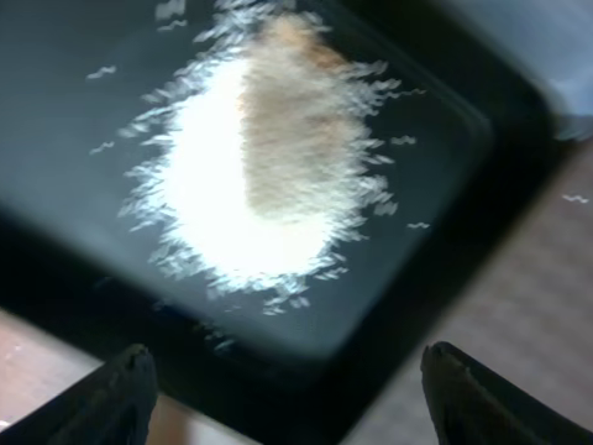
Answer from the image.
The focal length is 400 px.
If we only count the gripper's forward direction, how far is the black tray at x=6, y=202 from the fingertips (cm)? The black tray at x=6, y=202: 9.9 centimetres.
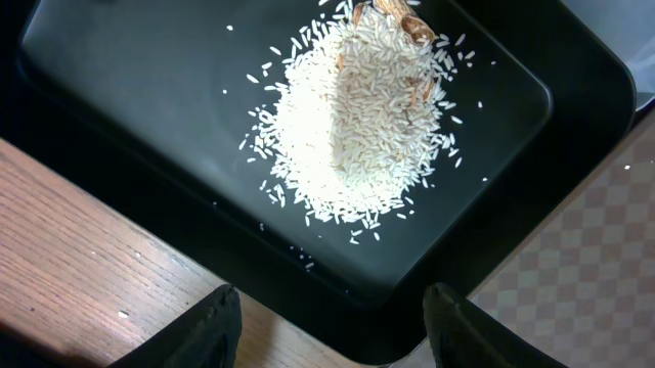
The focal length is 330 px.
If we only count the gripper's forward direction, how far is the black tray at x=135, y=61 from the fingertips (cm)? The black tray at x=135, y=61: 11.5 centimetres.
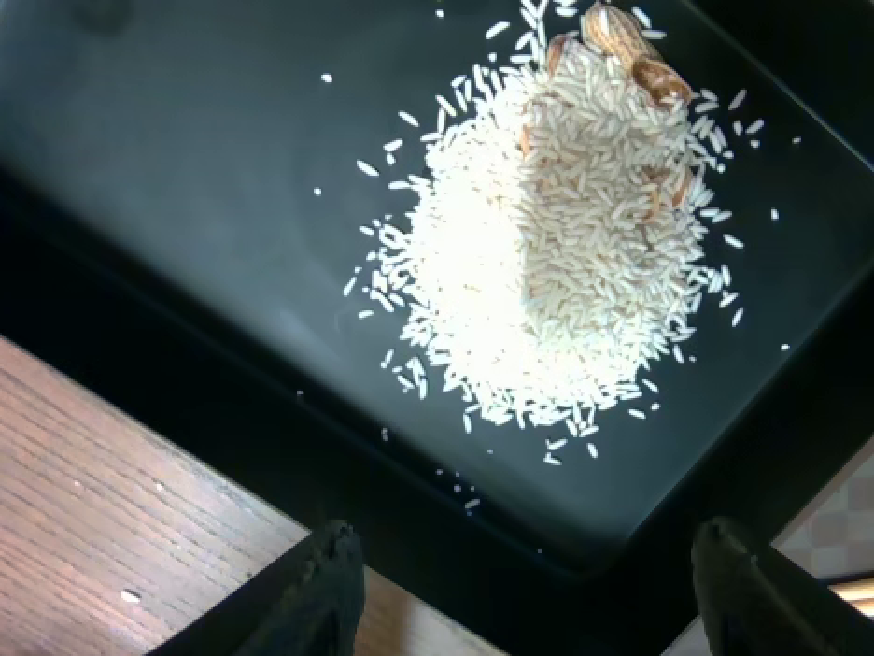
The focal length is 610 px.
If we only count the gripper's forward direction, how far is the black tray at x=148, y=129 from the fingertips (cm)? The black tray at x=148, y=129: 11.5 centimetres.
